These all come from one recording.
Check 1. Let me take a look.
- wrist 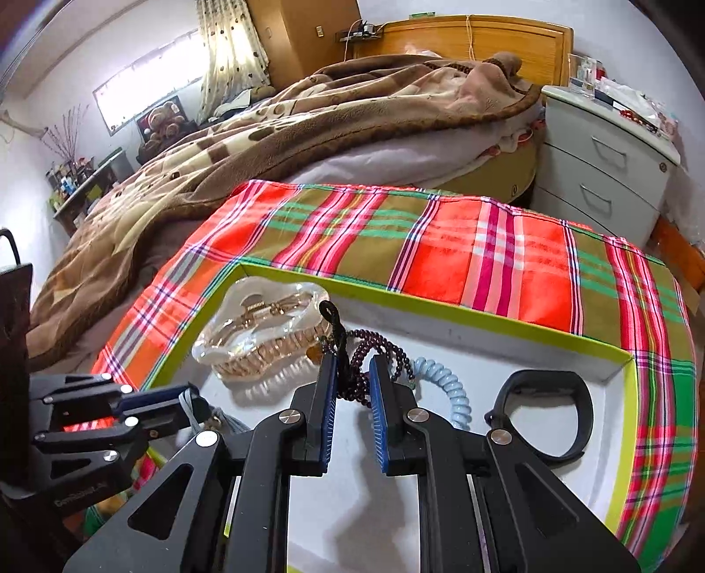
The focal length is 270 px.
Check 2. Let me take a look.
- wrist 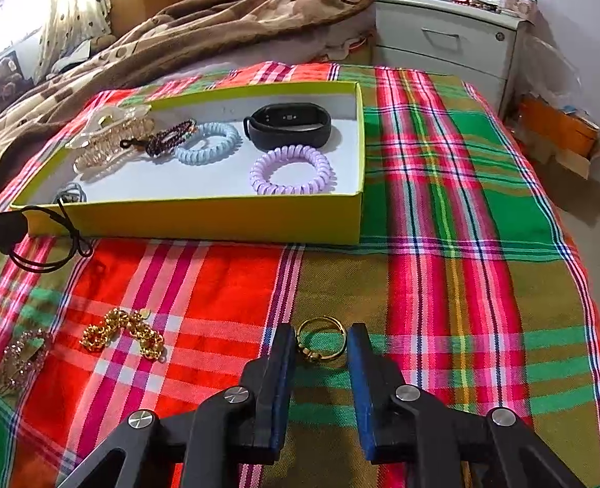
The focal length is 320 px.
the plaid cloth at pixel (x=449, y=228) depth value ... 0.164 m
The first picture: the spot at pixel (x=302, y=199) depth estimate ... 0.286 m
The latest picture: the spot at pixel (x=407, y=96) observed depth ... 0.279 m
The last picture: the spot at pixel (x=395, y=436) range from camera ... 0.065 m
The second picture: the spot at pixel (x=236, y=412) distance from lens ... 0.071 m
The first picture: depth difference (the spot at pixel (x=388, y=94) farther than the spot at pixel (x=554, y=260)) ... 0.563 m
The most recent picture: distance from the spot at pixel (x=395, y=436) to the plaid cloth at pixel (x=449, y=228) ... 0.129 m
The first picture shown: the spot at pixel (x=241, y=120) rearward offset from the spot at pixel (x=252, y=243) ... 0.570 m
